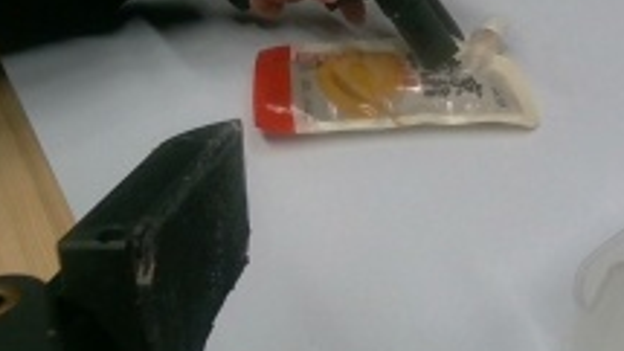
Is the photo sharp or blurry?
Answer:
Blurry
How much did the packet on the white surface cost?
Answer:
Can't tell from the photo.
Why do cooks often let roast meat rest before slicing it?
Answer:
Resting helps the meat keep more of its juices when it is cut.
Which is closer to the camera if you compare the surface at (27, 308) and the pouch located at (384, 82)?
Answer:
The surface at (27, 308).
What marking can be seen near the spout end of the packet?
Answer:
There is dark printed writing on a pale background.
